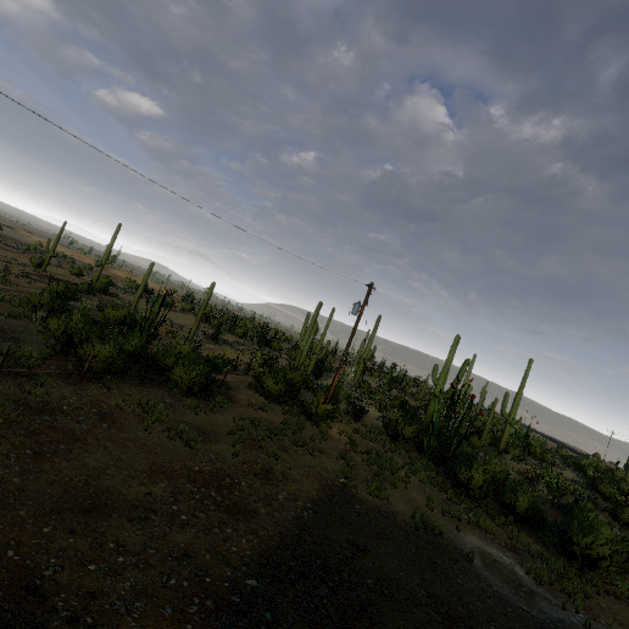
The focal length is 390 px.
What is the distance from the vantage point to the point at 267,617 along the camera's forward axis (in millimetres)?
6349

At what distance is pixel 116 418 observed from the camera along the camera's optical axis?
37.9 feet

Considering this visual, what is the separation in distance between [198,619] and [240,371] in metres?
21.9

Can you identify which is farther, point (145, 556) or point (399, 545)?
point (399, 545)

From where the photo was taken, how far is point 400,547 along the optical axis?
10761mm

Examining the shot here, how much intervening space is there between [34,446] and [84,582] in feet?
13.4

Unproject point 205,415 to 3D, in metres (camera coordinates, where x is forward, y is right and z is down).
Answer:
(15.08, -4.06, 3.81)

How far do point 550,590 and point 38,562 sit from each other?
13.5 m

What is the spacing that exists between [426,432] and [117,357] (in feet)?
61.0

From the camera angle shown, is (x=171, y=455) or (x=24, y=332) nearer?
(x=171, y=455)

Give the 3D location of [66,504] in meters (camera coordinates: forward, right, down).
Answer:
(7.19, -4.32, 3.33)

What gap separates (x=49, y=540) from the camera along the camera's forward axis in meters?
6.13

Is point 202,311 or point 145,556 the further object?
point 202,311

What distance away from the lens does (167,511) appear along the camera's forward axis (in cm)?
821

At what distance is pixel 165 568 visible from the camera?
21.4ft

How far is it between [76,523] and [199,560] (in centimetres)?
212

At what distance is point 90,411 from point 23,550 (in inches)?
236

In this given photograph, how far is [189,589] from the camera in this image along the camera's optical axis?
6.28 metres

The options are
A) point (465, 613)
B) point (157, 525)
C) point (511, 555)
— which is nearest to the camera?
point (157, 525)

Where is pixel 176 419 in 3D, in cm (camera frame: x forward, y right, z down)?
(1330, -454, 351)

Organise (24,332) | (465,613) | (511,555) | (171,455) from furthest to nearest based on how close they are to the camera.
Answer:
(24,332), (511,555), (171,455), (465,613)

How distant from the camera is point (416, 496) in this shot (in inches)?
620

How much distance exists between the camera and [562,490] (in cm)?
2907
